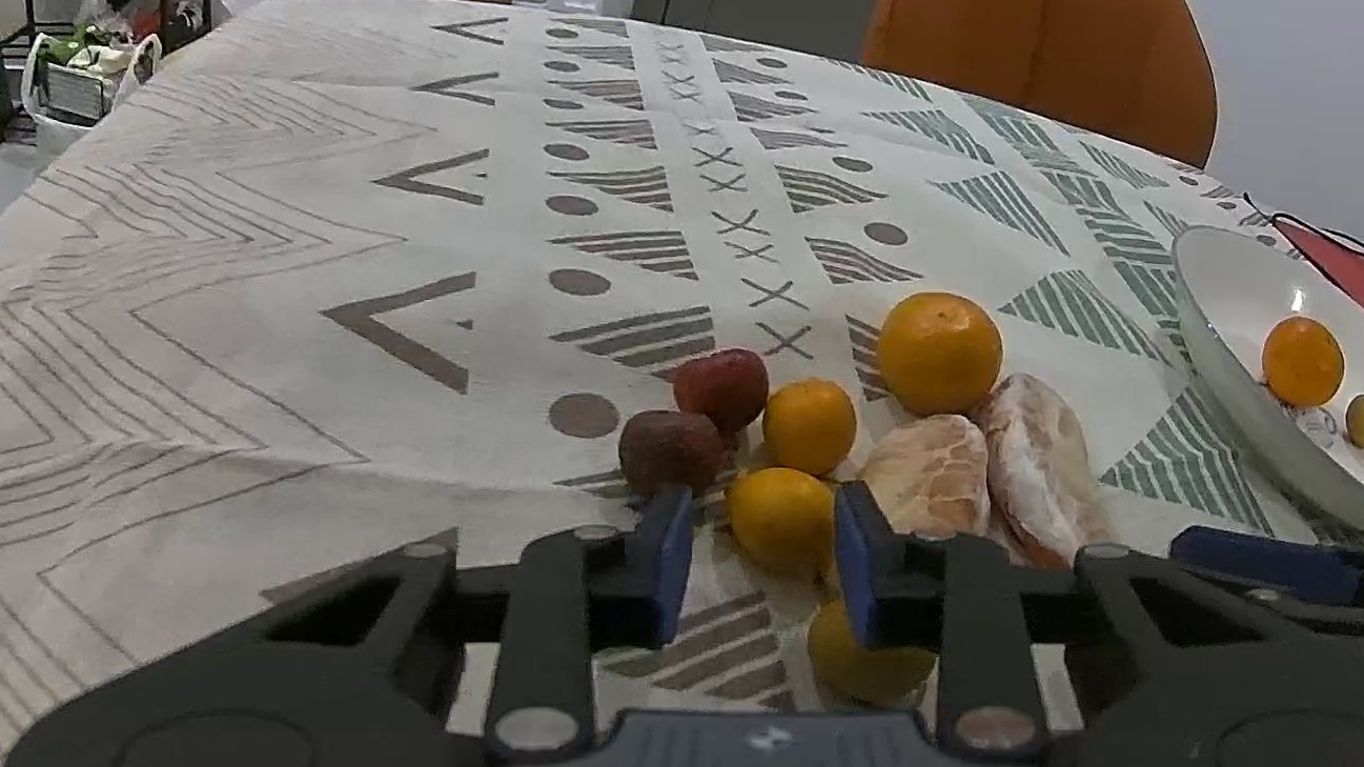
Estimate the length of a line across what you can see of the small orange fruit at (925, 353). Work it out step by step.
True span ≈ 3.7 cm
Edges: (877, 353), (1001, 353)
Span in pixels = 1001 - 877 = 124 px
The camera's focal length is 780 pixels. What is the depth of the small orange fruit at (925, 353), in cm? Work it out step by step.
Distance = focal length × true span / span in pixels = 780 × 3.7 / 124 = 23.3 cm
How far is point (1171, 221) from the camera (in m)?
0.44
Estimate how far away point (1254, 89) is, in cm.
103.8
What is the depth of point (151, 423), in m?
0.14
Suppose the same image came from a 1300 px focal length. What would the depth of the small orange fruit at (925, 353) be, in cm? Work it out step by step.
Distance = focal length × true span / span in pixels = 1300 × 3.7 / 124 = 38.8 cm
